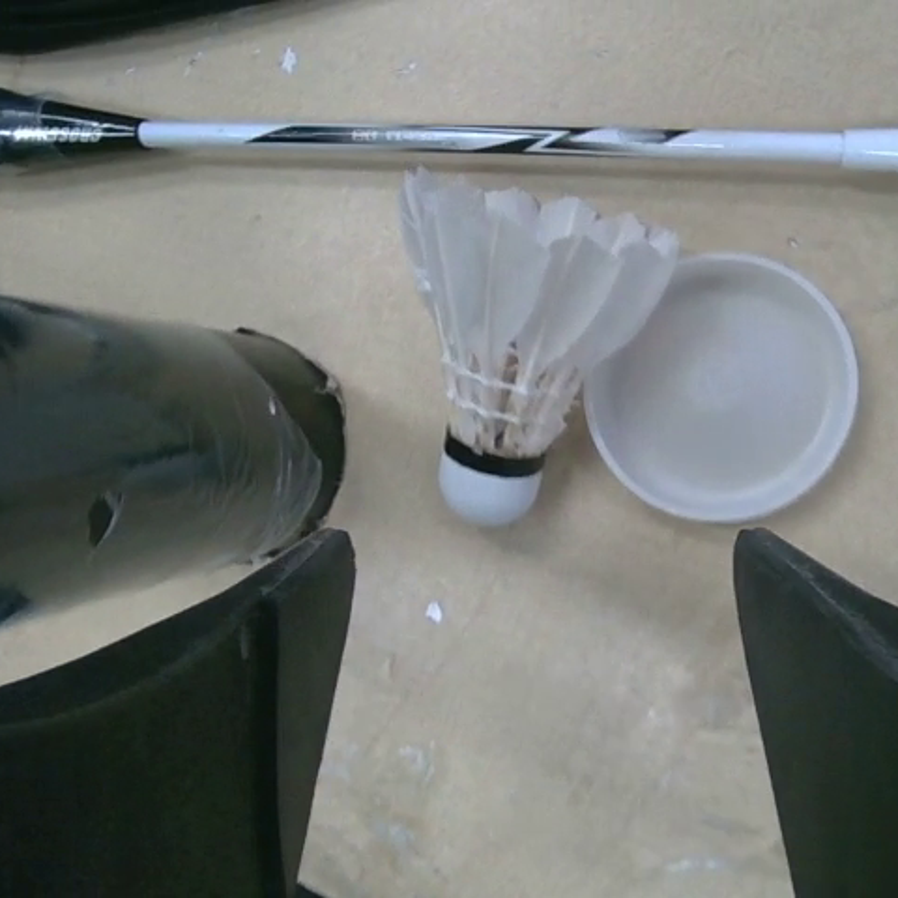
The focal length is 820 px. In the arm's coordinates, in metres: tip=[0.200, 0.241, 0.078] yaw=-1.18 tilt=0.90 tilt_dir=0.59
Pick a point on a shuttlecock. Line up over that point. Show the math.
Shuttlecock: pixel (539, 272)
Where the gripper would land: (611, 514)
Error right in the image ≈ -0.008 m
Error up in the image ≈ 0.055 m
Image right, in the arm's axes = (cos(yaw), sin(yaw)) = (cos(-1.18), sin(-1.18)) = (0.381, -0.925)
Image up, in the arm's axes = (-sin(yaw), cos(yaw)) = (0.925, 0.381)
Move = error right · image right + error up · image up = -0.008 · (0.381, -0.925) + 0.055 · (0.925, 0.381) = (0.048, 0.028) m
Target = tip + move = (0.200, 0.241) + (0.048, 0.028) = (0.248, 0.269) m
Distance to move = √(0.048² + 0.028²) = 0.056 m
Lined up before moving (within 0.02 m)? 0.056 ≥ 0.02, so no
